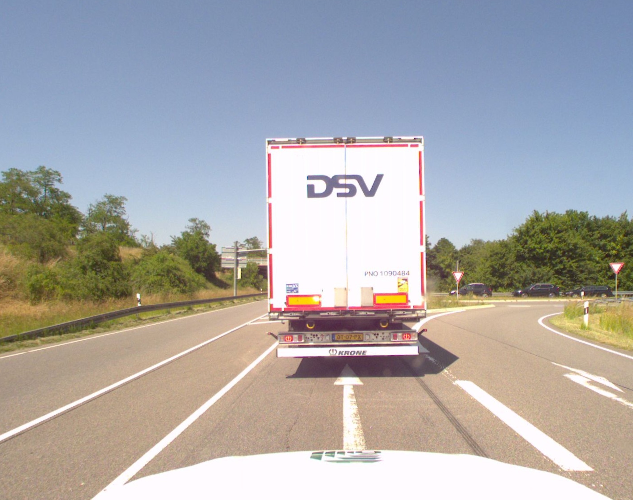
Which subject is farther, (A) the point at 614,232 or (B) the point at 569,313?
(A) the point at 614,232

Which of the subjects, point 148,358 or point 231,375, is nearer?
point 231,375

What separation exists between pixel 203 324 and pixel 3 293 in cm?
1113

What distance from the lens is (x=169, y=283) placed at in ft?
115

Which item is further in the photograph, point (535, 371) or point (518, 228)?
point (518, 228)

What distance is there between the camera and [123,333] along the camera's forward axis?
1556 centimetres

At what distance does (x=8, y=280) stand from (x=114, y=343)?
14.5 meters

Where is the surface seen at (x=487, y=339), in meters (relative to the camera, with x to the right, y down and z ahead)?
(4.80, 2.47, 11.73)

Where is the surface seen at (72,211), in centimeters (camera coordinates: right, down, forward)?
(-3583, -526, 6711)

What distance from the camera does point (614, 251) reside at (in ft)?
159

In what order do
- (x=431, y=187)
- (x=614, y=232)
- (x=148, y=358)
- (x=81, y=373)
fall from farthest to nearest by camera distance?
(x=614, y=232) > (x=148, y=358) > (x=81, y=373) > (x=431, y=187)

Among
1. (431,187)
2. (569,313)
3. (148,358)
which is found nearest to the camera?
(431,187)

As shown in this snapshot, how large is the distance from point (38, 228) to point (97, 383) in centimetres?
2867

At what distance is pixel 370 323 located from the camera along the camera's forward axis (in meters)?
9.25

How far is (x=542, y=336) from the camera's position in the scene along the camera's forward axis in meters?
12.9

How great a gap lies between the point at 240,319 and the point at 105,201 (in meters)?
71.7

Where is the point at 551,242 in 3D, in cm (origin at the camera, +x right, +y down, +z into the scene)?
(2874, -83, 5178)

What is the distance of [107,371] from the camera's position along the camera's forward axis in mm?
8228

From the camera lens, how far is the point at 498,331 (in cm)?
1418

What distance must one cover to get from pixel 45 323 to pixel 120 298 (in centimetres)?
1195

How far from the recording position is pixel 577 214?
172 feet

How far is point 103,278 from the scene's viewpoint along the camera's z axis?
28.5 m

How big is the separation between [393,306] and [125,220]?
3198 inches
